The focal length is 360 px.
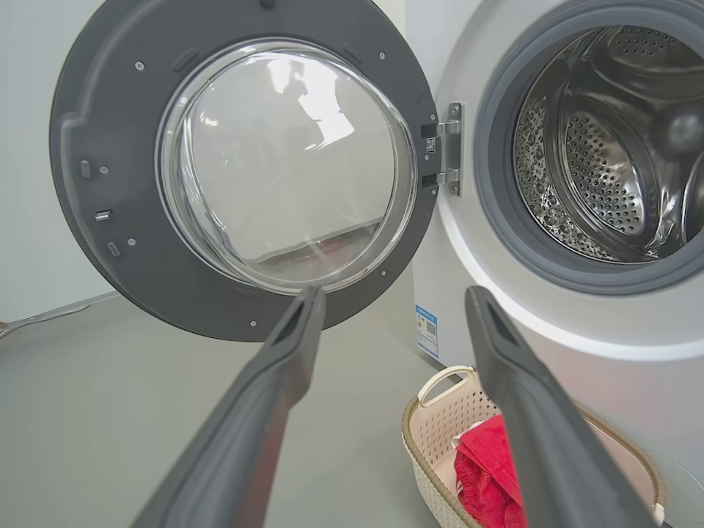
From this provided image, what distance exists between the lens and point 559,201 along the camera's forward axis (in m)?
0.430

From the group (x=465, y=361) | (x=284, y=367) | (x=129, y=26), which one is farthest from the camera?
(x=465, y=361)

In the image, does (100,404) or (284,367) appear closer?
(284,367)

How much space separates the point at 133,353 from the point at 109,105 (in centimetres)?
77.6

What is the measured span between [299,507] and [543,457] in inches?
22.59

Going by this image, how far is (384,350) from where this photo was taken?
82.4cm

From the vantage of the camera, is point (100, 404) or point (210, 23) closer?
point (210, 23)

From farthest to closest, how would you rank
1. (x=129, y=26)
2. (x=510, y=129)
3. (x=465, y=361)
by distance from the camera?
(x=465, y=361) → (x=510, y=129) → (x=129, y=26)

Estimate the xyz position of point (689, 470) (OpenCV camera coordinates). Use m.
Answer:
(0.386, 0.235, 0.351)

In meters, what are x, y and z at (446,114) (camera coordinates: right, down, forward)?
(0.134, -0.209, 0.514)

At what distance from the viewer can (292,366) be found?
82 millimetres

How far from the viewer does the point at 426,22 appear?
475 millimetres

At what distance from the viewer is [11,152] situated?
92.3cm

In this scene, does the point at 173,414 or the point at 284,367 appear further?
the point at 173,414

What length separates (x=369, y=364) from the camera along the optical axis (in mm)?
792

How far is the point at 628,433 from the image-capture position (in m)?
0.401

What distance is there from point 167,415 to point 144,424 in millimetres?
43

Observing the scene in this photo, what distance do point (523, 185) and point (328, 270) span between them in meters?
0.278

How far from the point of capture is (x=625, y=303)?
1.272ft

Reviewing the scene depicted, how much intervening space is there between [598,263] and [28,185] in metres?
1.252

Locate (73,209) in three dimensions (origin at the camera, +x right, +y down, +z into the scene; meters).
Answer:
(-0.252, -0.049, 0.346)

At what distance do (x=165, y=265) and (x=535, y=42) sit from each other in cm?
46.1

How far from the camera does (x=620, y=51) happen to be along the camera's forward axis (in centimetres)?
32.9
